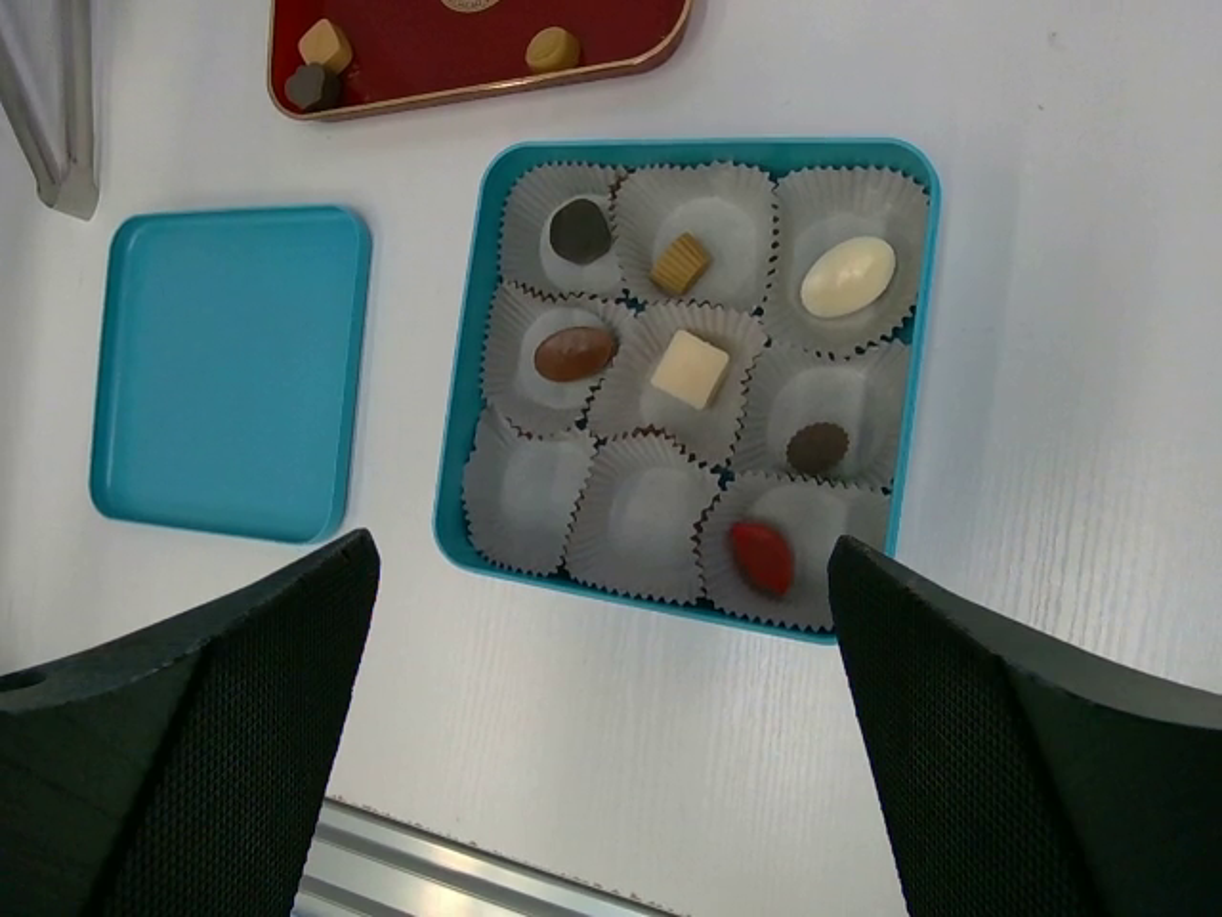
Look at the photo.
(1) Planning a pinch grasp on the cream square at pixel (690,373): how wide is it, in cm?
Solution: About 2.7 cm
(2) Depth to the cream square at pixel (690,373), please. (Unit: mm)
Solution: About 323 mm
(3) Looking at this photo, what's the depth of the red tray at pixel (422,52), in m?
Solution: About 0.397 m
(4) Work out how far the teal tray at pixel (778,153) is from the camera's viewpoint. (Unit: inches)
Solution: About 11.6 in
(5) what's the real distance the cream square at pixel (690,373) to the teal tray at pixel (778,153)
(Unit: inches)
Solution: About 3.7 in
